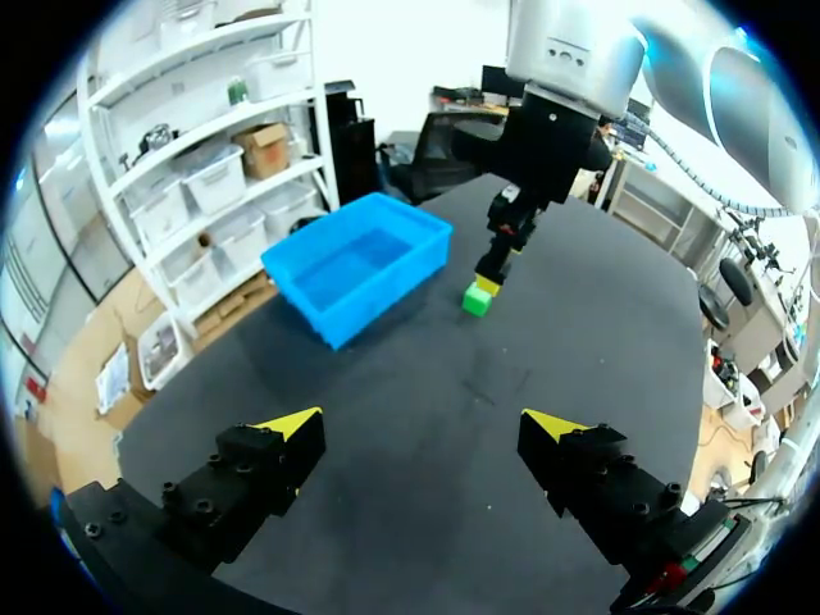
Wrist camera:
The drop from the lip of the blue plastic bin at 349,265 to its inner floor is 0.069 m.
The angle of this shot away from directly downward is 40 degrees.
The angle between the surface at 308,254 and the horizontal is 85 degrees.
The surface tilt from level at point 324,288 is 3 degrees.
